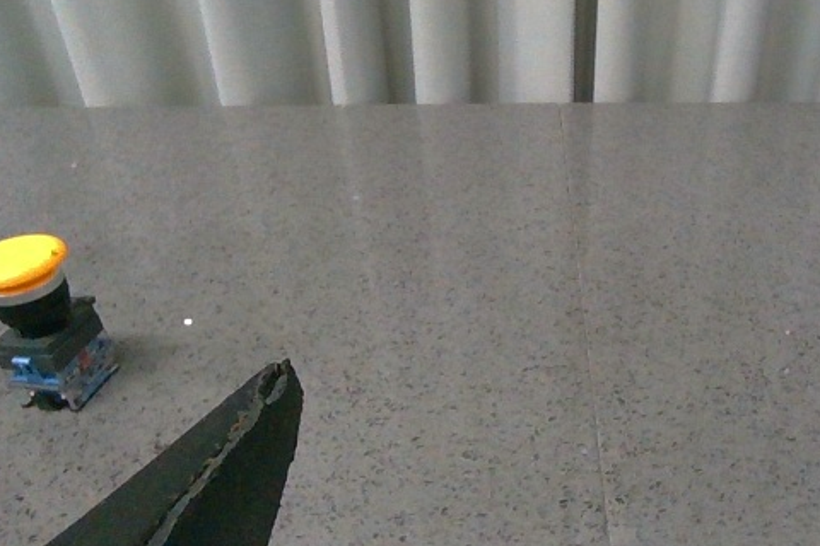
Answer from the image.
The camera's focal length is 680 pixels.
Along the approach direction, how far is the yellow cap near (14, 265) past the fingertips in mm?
163 mm

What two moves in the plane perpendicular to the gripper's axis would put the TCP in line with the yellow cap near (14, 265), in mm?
215 mm to the left, 88 mm down

